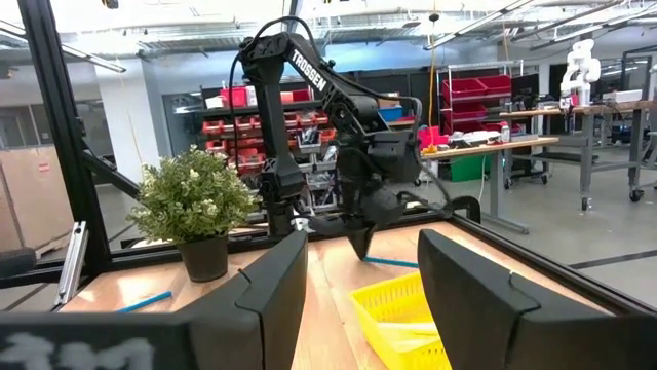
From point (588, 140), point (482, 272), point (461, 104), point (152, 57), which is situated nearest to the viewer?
point (482, 272)

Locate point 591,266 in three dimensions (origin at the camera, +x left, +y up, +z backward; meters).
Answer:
(-1.699, -0.522, -2.123)

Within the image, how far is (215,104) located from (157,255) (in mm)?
1948

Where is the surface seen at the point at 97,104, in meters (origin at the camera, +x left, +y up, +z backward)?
(3.338, 1.171, -4.680)

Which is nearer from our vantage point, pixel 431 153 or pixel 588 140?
pixel 431 153

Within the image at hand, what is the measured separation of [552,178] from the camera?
4496mm

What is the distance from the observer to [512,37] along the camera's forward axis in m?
5.078

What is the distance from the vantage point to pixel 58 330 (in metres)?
0.035

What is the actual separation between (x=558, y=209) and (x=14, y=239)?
5296mm

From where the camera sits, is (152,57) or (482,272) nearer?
(482,272)

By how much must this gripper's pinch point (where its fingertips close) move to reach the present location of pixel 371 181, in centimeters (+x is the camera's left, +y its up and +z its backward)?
(-5.3, 2.6, -40.4)

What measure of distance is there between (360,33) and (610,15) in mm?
3588

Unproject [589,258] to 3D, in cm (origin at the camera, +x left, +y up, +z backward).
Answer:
(-177.2, -49.3, -223.3)

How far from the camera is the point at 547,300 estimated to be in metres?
0.060

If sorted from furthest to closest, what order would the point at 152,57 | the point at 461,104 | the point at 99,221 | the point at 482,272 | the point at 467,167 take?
1. the point at 152,57
2. the point at 461,104
3. the point at 467,167
4. the point at 99,221
5. the point at 482,272

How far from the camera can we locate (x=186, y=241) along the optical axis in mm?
526

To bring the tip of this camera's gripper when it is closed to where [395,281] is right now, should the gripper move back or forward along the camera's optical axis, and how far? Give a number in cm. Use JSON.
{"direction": "forward", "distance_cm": 27.9}

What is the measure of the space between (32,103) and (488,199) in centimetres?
540.7

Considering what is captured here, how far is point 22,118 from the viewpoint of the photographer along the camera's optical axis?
3.921 meters

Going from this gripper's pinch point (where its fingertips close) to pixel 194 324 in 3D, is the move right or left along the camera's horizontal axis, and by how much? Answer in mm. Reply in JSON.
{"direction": "left", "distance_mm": 26}

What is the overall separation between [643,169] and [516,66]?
7.427ft

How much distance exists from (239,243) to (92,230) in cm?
27.3

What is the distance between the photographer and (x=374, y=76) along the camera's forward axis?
4.810m

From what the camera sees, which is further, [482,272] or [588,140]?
[588,140]

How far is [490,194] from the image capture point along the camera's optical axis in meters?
3.219

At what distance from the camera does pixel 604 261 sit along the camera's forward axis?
2180 mm

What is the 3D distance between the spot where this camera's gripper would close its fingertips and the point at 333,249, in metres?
0.550
